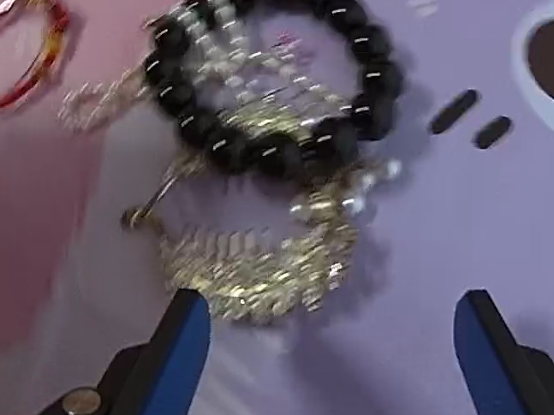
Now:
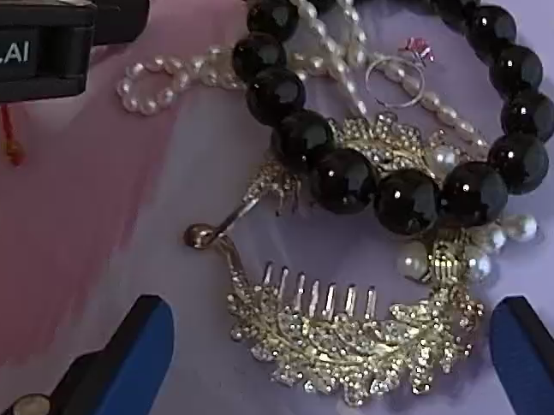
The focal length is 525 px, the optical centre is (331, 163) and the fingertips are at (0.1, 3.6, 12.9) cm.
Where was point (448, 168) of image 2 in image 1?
[309, 127]
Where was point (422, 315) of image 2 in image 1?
[307, 244]
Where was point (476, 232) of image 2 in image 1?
[347, 177]
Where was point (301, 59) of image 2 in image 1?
[193, 67]
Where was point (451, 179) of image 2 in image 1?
[312, 135]
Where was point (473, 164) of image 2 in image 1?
[331, 121]
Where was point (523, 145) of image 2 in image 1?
[374, 101]
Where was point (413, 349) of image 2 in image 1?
[303, 273]
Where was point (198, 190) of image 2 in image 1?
[129, 181]
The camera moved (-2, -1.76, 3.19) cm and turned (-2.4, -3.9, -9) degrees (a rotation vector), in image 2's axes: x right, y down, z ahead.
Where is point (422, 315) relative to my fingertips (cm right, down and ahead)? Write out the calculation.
Match in image 1: (307, 244)
Lens distortion: small
Corrected for the turn = (307, 244) rotated by (2.4, 3.9, 9) degrees = (332, 220)
Disparity in y = 220 − 315 = -95 px
Pixels from centre = 220 − 163 = 57 px
Depth = (focal length × move down − pixels from centre × move ahead) ÷ disparity = (525 × (-1.76) − 57 × 3.19) ÷ (-95) = (-924 − 181.83) ÷ (-95) = -1105.83 ÷ (-95) = 11.6 cm
Right of the camera = (x − centre x) × depth ÷ focal length = (422 − 331) × 11.6 ÷ 525 = 2.0 cm
Down from the camera = (y − centre y) × depth ÷ focal length = (315 − 163) × 11.6 ÷ 525 = 3.4 cm
From the fingertips = (right, down, depth) − fingertips = (2.0, 3.4, 11.6) − (0.1, 3.6, 12.9) = (1.9, -0.2, -1.3) cm
If I closed now, would that point be between the fingertips? yes
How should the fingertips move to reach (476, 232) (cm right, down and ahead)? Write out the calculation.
Match in image 1: (347, 177)
Lens distortion: small
Corrected for the turn = (347, 177) rotated by (2.4, 3.9, 9) degrees = (382, 160)
Disparity in x = 382 − 476 = -94 px
Pixels from centre = 382 − 331 = 51 px
Depth = (focal length × move right − pixels from centre × move ahead) ÷ disparity = (525 × (-2) − 51 × 3.19) ÷ (-94) = (-1050 − 162.69) ÷ (-94) = -1212.69 ÷ (-94) = 12.9 cm
Right of the camera = (x − centre x) × depth ÷ focal length = (476 − 331) × 12.9 ÷ 525 = 3.6 cm
Down from the camera = (y − centre y) × depth ÷ focal length = (232 − 163) × 12.9 ÷ 525 = 1.7 cm
From the fingertips = (right, down, depth) − fingertips = (3.6, 1.7, 12.9) − (0.1, 3.6, 12.9) = (3.5, -1.9, 0.0) cm
If I closed now, would that point be between the fingertips? no
